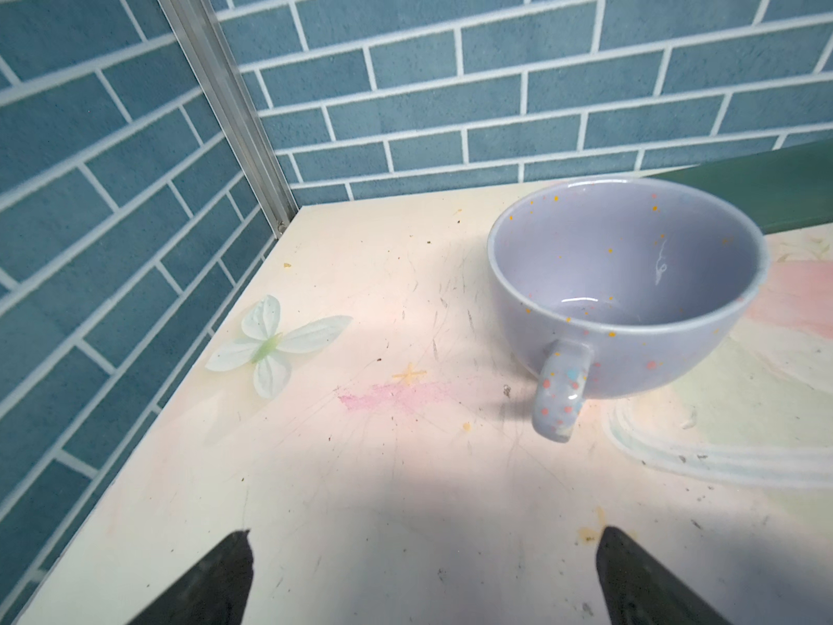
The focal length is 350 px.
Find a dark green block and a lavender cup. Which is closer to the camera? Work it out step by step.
Dark green block: pixel (828, 180), depth: about 25.9 cm
Lavender cup: pixel (630, 263), depth: about 21.7 cm
Comparison: 21.7 < 25.9
Answer: lavender cup
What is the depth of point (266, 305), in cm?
31.2
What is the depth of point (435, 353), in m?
0.241
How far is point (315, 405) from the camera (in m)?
0.231
